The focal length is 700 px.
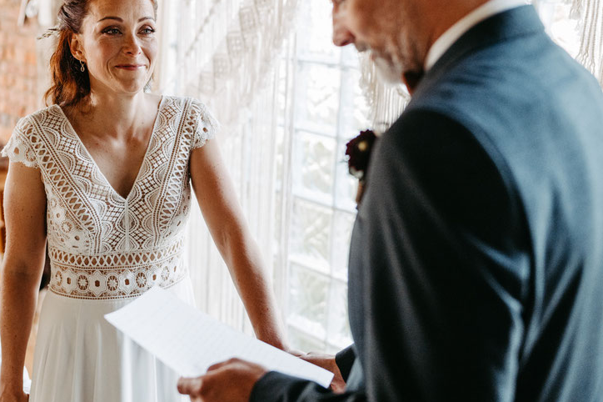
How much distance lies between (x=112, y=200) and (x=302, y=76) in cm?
85

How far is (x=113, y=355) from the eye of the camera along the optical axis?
4.89 feet

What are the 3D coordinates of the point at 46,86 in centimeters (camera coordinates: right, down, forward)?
(-122, -55, 323)

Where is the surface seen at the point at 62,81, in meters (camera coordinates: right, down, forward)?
(-0.57, -0.28, 1.60)

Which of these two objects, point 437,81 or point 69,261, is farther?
point 69,261

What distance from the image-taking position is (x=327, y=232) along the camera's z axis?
2.17 m

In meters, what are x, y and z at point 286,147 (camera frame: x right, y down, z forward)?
(-0.05, -0.16, 2.07)

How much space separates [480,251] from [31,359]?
9.93 feet

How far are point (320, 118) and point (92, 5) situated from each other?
2.74 feet

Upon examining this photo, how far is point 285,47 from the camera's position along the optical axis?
2011 mm

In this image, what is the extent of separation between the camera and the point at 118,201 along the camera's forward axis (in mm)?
1474

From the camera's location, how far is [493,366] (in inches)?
25.8

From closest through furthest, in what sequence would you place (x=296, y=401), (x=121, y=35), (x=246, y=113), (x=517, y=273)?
(x=517, y=273), (x=296, y=401), (x=121, y=35), (x=246, y=113)

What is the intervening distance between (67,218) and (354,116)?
3.03ft

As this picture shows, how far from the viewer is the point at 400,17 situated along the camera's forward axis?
0.74m

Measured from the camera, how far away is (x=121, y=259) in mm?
1495

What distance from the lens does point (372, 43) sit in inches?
29.9

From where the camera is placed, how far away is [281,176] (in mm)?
2137

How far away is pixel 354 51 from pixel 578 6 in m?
0.69

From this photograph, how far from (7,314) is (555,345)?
118 cm

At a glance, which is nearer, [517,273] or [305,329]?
[517,273]

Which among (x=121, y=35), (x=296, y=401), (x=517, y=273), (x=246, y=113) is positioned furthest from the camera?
(x=246, y=113)
